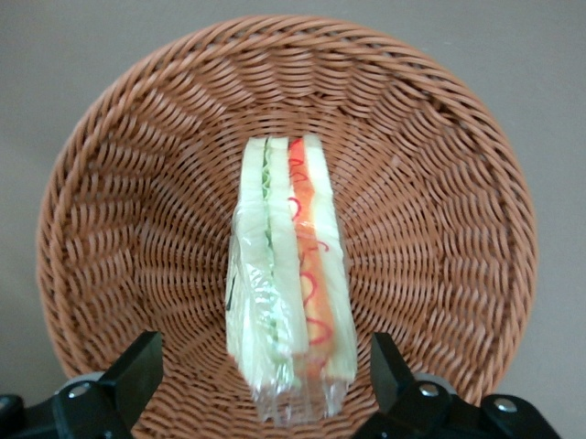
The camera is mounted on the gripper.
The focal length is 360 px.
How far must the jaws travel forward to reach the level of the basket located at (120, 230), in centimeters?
8.3
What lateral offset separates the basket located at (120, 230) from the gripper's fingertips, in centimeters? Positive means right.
-10.6
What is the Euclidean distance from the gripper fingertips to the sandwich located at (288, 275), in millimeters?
32
